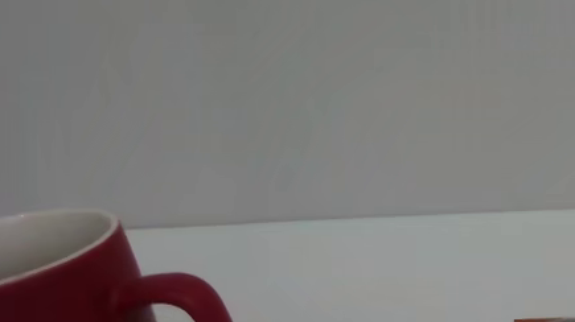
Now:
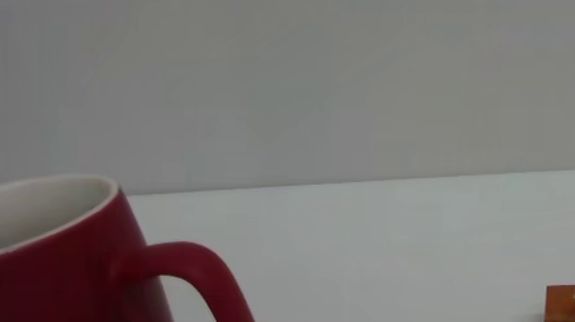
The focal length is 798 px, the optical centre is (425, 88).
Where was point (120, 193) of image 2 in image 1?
[120, 227]
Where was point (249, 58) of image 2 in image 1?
[233, 99]
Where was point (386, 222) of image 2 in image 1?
[363, 258]
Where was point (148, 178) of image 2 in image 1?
[131, 214]
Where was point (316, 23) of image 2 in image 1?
[300, 66]
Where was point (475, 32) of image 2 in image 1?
[450, 78]
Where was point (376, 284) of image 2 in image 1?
[353, 317]
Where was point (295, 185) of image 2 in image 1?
[274, 222]
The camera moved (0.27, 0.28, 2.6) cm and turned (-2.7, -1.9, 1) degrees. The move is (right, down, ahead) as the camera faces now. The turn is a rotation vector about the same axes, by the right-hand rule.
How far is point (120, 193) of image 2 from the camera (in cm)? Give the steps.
Match in image 1: (120, 227)
Lens distortion: small
Corrected for the turn = (120, 227) rotated by (2.7, 1.9, -1) degrees = (154, 192)
Shift in x = 154 - 120 = 34 px
Pixels from centre = 154 - 425 = -271 px
Depth = (focal length × move right - pixels from centre × move ahead) / shift = (798 × 0.27 - (-271) × 2.6) / 34 = (215.46 - (-704.6)) / 34 = 920.06 / 34 = 27.1 cm
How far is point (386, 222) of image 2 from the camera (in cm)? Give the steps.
Match in image 1: (363, 258)
Lens distortion: small
Corrected for the turn = (363, 258) rotated by (2.7, 1.9, -1) degrees = (393, 220)
Shift in x = 393 - 386 = 7 px, too small to triangulate
Estimated depth ≈ 44.4 cm
